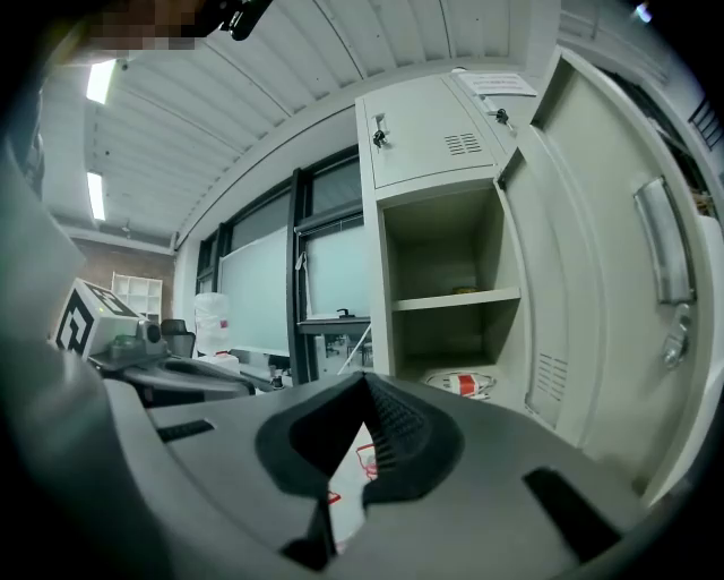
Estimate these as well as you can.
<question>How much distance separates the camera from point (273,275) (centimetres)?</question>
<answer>Approximately 158.1cm.</answer>
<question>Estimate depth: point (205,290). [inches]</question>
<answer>93.0in from the camera.</answer>
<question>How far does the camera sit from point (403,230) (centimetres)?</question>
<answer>Estimated at 53.1cm.</answer>
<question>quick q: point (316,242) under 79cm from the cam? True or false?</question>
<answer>False</answer>
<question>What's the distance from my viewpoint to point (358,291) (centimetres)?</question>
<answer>120.8cm.</answer>
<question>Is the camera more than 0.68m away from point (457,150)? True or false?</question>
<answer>False</answer>
